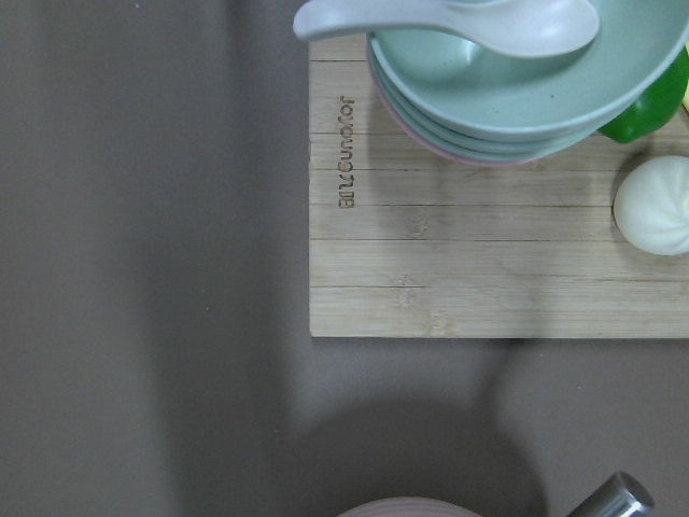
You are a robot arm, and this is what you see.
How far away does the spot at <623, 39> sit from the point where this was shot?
23.5 cm

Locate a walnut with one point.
I don't see a walnut.

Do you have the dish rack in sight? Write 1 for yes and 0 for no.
0

